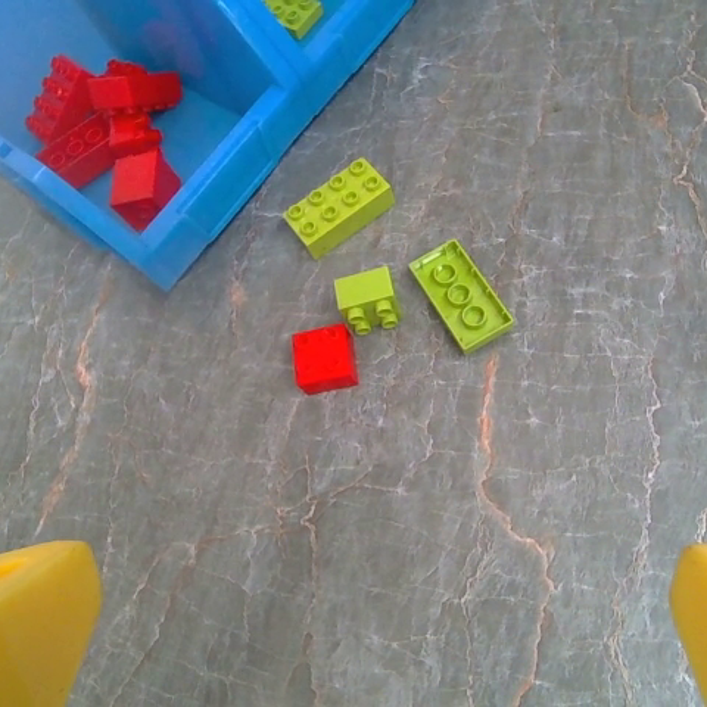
Suppose the gripper picks items starting from the bottom of the frame and working up. Which of the long green brick at (338, 205) or the small red brick at (324, 358) does it pick first? Return JSON.
=> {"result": "the small red brick"}
Counting pixel rows from the top of the image, which of the small red brick at (324, 358) or the long green brick at (338, 205) has the lower row index? Return JSON.
=> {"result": "the long green brick"}
